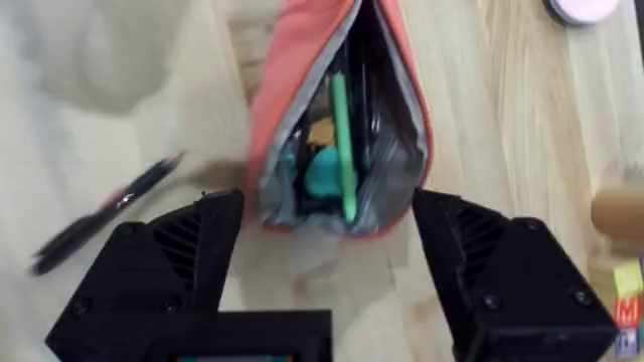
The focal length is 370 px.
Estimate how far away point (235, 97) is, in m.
0.306
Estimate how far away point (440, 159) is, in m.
0.345
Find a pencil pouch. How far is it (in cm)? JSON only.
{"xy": [338, 83], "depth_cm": 27.7}
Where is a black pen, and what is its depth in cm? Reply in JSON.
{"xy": [72, 237], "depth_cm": 28.3}
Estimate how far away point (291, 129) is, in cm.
22.1
